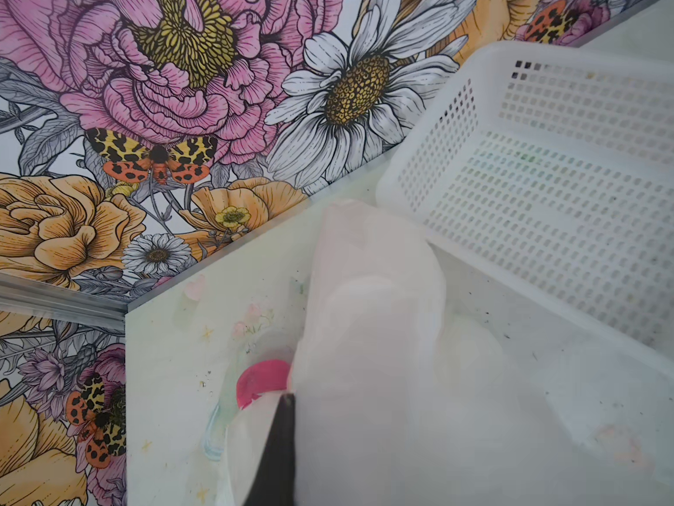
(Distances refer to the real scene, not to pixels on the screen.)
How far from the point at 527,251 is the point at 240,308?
1.416ft

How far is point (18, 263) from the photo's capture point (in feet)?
1.343

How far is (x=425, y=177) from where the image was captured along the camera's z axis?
0.437m

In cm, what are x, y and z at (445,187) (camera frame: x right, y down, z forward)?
(15.7, -9.2, 46.3)

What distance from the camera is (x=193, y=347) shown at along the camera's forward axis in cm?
50.7

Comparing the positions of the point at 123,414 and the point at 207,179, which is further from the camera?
the point at 123,414

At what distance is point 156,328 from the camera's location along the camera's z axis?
21.41 inches

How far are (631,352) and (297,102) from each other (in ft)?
1.343

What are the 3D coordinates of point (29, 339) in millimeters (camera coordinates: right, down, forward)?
(-527, 140, 437)

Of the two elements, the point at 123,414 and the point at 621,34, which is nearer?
the point at 621,34

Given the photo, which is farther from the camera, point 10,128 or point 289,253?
point 289,253

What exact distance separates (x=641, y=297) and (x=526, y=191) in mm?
155

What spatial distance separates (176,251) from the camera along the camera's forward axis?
54.1 centimetres

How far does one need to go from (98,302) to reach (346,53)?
63.9 centimetres

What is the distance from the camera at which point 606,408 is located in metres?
0.345

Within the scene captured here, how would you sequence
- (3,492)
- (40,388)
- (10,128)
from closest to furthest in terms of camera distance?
1. (10,128)
2. (3,492)
3. (40,388)

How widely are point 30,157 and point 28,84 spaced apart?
9.3cm

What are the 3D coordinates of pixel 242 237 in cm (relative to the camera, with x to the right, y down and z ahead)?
(-19.5, -3.1, 57.4)

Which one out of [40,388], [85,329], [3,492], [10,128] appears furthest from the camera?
[85,329]

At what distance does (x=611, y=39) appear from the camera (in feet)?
1.552

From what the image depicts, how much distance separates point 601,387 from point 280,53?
48.7 cm

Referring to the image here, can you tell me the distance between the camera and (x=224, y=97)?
0.347m

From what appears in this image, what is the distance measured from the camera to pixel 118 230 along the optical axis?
444 millimetres
